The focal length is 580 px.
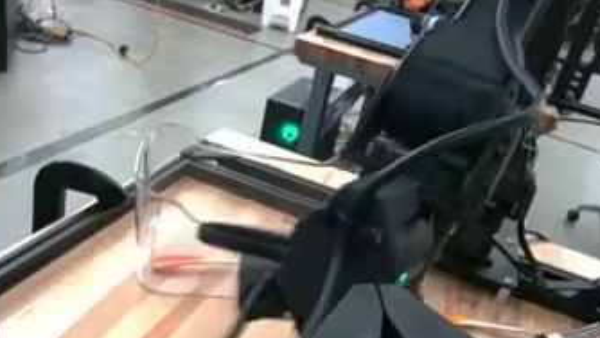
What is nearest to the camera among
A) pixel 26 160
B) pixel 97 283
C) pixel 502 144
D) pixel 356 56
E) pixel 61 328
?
pixel 502 144

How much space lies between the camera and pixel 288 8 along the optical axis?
5256 millimetres

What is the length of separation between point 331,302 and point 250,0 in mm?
5697

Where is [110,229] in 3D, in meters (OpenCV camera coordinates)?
(-0.194, 0.063, 0.605)

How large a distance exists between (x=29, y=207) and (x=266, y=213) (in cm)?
179.1

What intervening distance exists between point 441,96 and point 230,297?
31.1 centimetres

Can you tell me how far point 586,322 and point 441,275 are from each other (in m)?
0.17

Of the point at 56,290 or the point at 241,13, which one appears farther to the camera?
the point at 241,13

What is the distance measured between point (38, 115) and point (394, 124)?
298.0 cm

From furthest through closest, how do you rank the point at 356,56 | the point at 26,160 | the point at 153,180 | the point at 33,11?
the point at 33,11
the point at 26,160
the point at 356,56
the point at 153,180

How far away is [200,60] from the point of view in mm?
4382

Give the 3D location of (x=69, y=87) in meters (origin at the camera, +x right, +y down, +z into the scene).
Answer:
(-1.306, -0.458, 3.401)

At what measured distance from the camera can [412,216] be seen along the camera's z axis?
295mm

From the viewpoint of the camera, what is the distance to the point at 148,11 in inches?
208.17

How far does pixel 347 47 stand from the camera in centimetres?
178.2

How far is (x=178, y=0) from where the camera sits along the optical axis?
5775mm

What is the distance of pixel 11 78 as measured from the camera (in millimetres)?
3356

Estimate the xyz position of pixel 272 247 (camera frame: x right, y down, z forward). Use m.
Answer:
(-0.017, 0.049, 0.364)

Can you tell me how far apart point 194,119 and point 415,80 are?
3131mm

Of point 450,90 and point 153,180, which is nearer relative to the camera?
point 450,90

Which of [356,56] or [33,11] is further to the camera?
[33,11]

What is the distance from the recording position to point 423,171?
306 millimetres

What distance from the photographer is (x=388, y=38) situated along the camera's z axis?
1.87 metres
